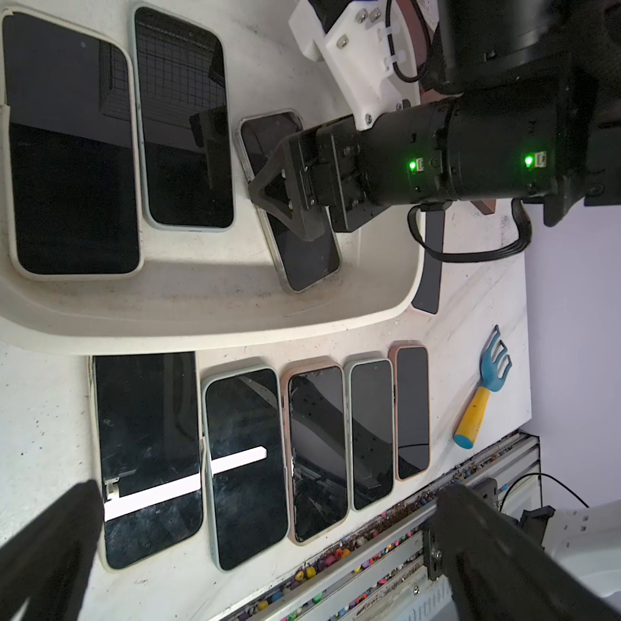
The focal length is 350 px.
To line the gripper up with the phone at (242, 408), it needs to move 3 cm to the left.
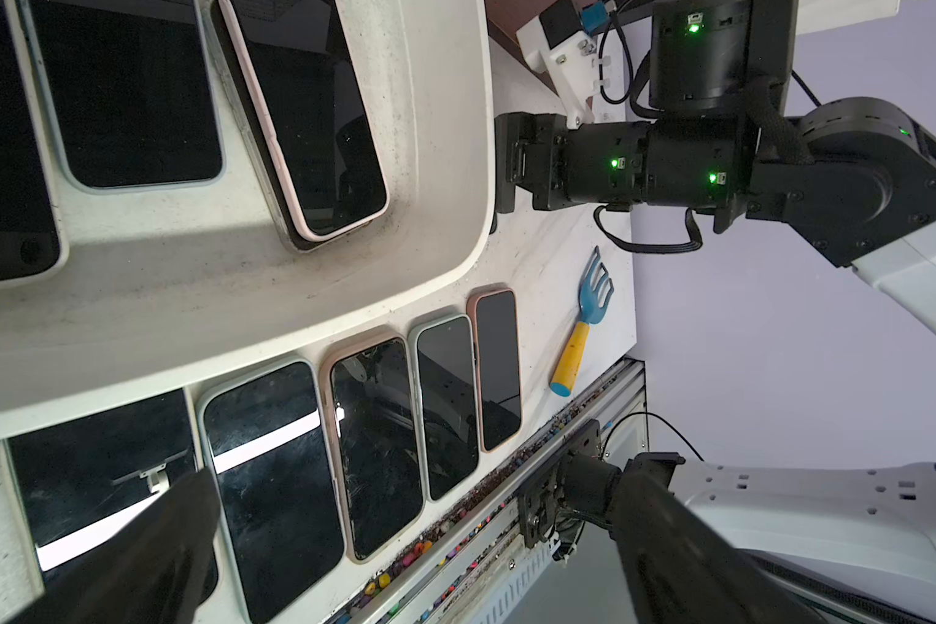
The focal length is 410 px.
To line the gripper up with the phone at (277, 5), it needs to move 9 cm to the left.
